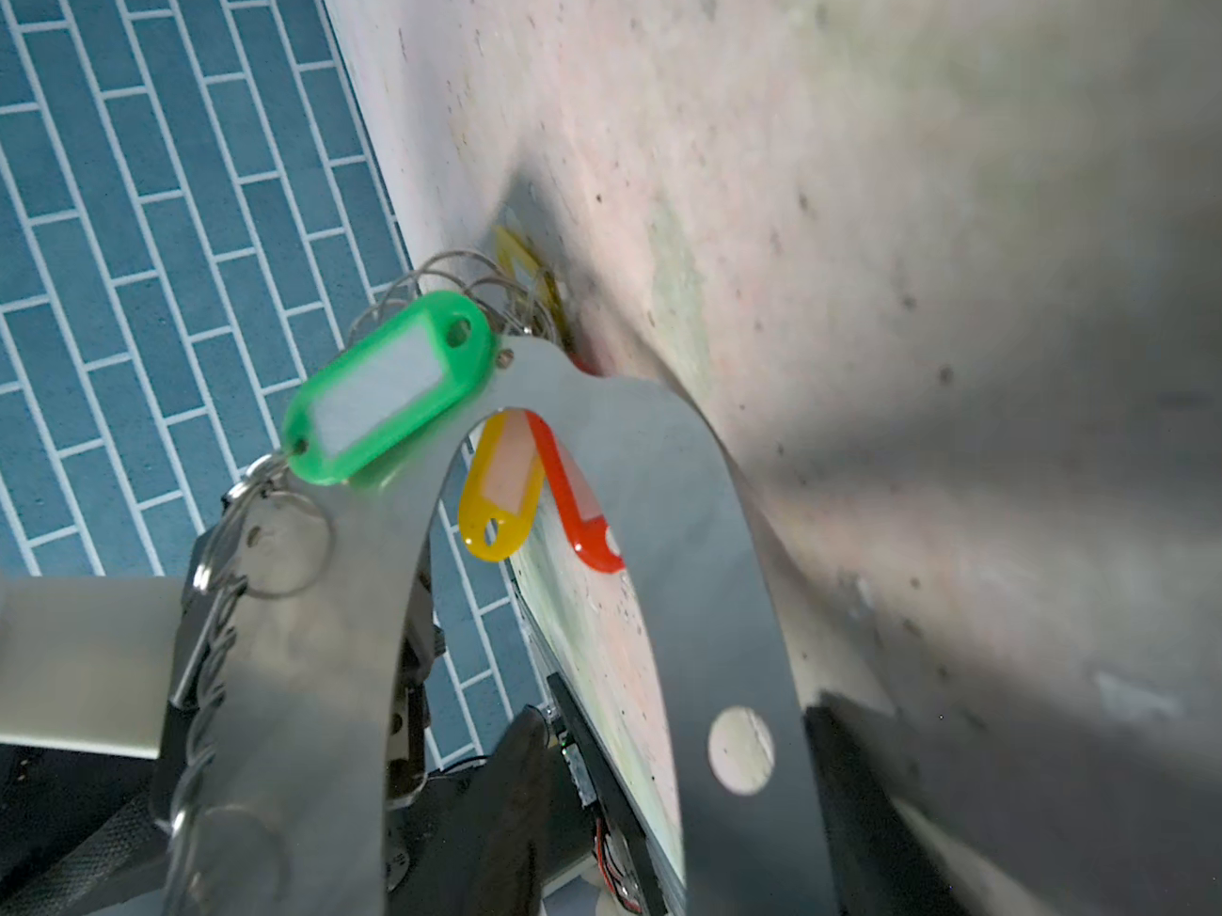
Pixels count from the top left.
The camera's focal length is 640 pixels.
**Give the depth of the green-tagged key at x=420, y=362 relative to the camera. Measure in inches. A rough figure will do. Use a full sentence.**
From the viewpoint of this photo, the green-tagged key at x=420, y=362 is 5 inches away.

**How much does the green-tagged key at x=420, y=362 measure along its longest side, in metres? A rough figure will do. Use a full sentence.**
Lengthwise, the green-tagged key at x=420, y=362 comes in at around 0.05 metres.

